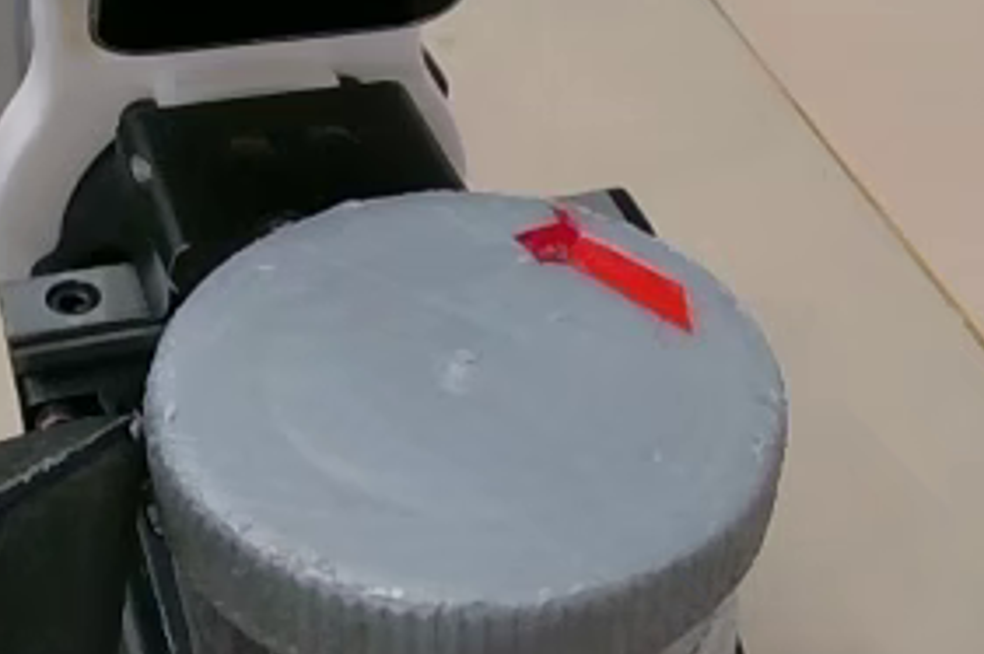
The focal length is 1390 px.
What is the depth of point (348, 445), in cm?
9.5
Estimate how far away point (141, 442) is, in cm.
10.0
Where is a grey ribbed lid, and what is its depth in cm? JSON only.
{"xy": [453, 470], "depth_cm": 9.3}
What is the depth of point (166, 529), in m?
0.10
